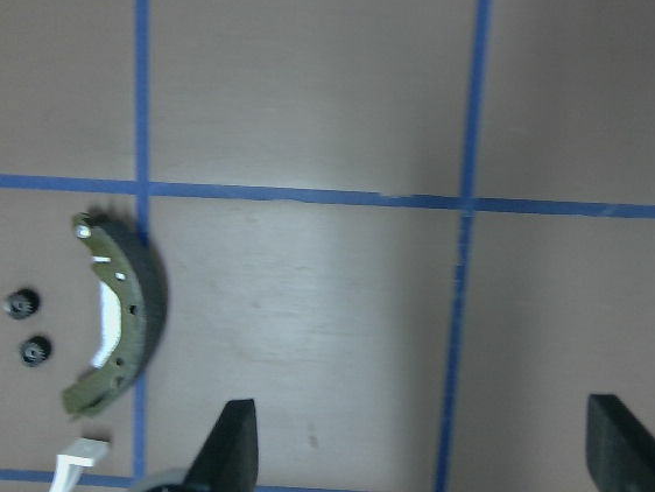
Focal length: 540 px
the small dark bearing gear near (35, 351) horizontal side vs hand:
left
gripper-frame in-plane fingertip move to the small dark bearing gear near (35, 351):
left 27.6 cm, then down 7.6 cm
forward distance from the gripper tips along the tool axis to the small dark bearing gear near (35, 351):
24.4 cm
